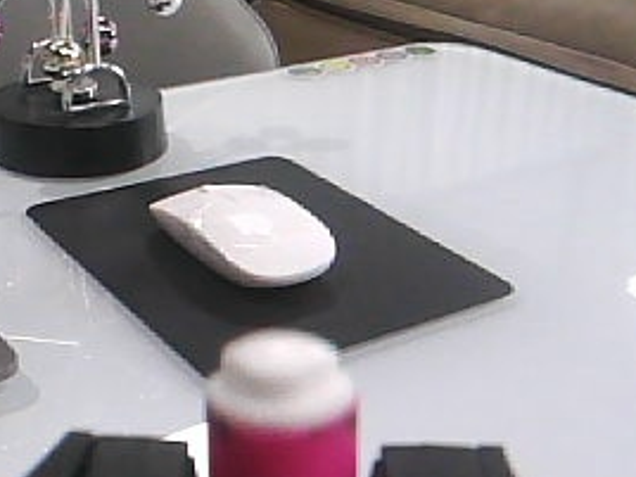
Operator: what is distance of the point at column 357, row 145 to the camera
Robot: 0.707 meters.
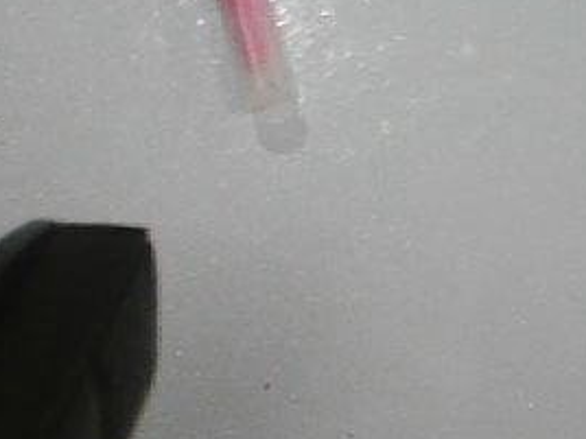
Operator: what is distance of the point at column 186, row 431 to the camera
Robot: 0.308 meters.
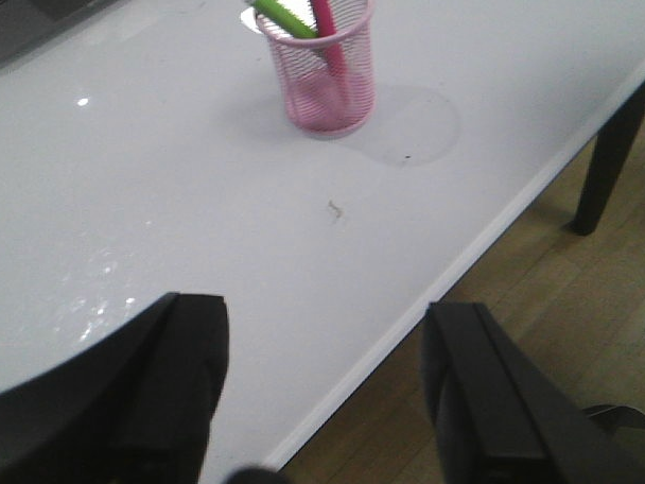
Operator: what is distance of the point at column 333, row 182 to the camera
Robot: 0.407 meters.
